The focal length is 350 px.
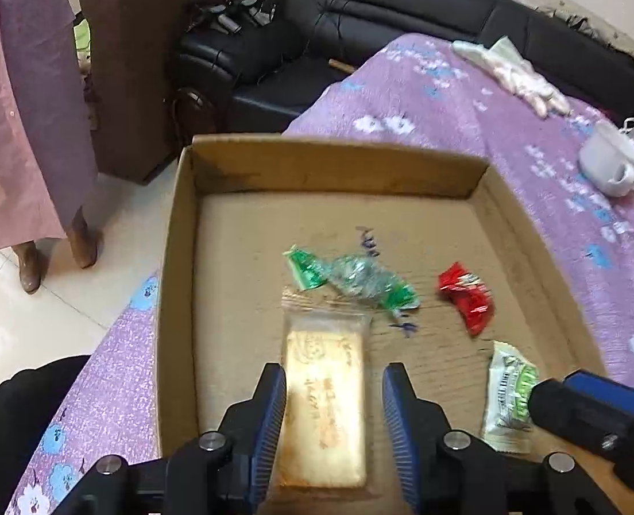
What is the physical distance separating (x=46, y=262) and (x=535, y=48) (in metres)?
2.025

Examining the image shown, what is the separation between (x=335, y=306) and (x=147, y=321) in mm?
96

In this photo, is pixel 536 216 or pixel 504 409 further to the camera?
pixel 536 216

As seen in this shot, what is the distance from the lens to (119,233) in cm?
113.9

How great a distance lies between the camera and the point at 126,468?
6.4 cm

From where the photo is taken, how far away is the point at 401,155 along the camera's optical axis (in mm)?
213

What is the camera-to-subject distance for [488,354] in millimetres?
171

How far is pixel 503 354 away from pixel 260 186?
6.65 inches

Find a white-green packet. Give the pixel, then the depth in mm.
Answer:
[508, 395], 142 mm

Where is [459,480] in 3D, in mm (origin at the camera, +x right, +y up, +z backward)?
(31, -49, -62)

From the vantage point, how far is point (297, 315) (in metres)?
0.161

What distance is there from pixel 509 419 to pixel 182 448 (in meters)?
0.142

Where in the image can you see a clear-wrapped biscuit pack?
[323, 401]

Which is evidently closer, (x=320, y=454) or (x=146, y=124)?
(x=320, y=454)

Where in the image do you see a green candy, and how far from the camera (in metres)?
(366, 282), 0.168 metres

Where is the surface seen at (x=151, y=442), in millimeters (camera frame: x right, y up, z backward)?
(-73, -78, -125)

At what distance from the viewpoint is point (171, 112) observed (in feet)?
3.861

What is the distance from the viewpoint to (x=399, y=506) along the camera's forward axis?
120 millimetres

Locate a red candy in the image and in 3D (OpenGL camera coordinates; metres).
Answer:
(465,296), at (0.080, -0.020, -0.177)

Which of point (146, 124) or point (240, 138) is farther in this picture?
point (146, 124)

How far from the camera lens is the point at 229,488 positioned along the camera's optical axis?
2.55 inches

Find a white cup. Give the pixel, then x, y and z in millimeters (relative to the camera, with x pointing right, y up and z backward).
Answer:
[610, 162], at (320, 113, -279)

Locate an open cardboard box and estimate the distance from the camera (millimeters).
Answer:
[176,261], 150 millimeters
